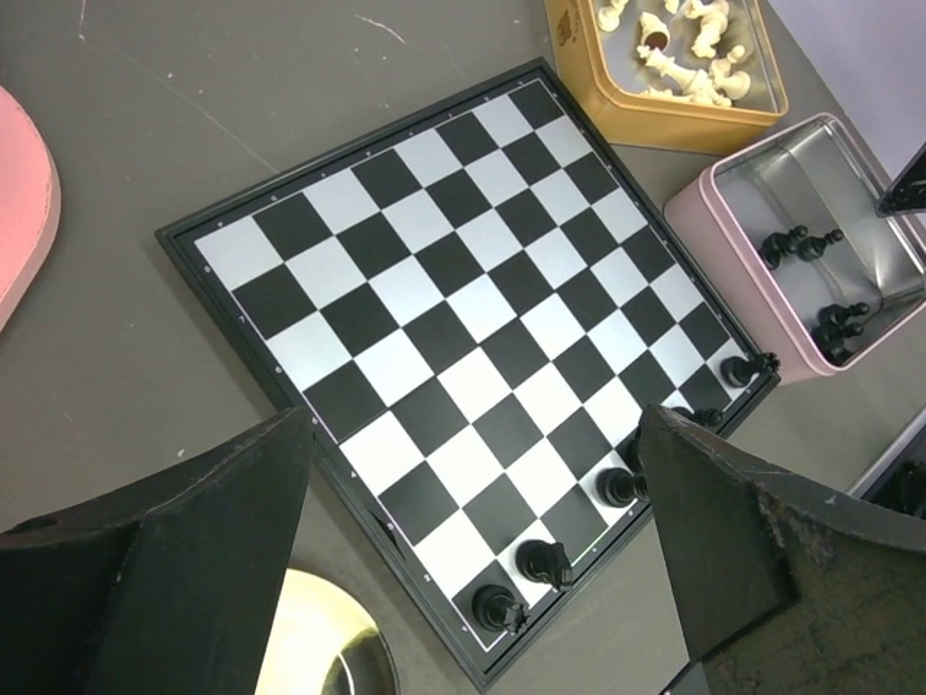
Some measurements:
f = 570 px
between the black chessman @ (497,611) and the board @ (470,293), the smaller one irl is the black chessman.
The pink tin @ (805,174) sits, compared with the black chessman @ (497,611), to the right in the photo.
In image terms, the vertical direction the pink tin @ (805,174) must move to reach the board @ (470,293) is down.
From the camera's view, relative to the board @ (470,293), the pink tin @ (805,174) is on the right.
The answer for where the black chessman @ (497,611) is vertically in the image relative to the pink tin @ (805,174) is down.
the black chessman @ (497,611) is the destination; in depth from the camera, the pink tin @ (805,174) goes closer
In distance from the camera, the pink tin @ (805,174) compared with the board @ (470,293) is farther.
